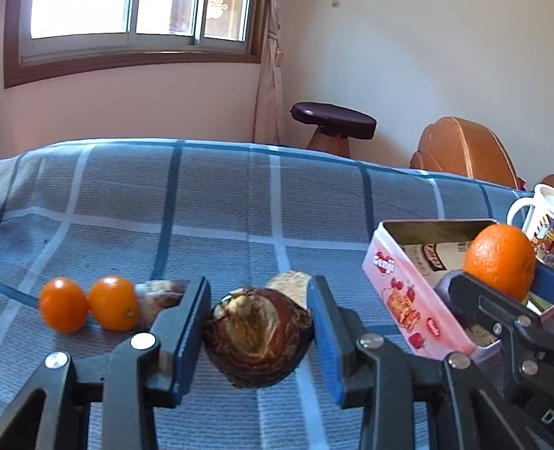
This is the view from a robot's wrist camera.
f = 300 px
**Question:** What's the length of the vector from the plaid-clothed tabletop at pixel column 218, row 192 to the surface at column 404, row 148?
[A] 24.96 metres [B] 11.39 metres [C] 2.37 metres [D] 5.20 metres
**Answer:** [C]

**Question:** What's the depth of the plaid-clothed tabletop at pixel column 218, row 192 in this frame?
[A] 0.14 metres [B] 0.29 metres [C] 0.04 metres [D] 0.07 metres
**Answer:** [B]

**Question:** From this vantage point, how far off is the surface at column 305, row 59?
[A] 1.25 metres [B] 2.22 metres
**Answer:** [B]

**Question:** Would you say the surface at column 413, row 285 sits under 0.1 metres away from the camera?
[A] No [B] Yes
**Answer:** [A]

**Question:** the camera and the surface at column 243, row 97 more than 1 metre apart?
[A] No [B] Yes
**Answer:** [B]

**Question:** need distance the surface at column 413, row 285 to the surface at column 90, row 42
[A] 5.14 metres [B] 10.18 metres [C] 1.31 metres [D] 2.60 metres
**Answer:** [C]

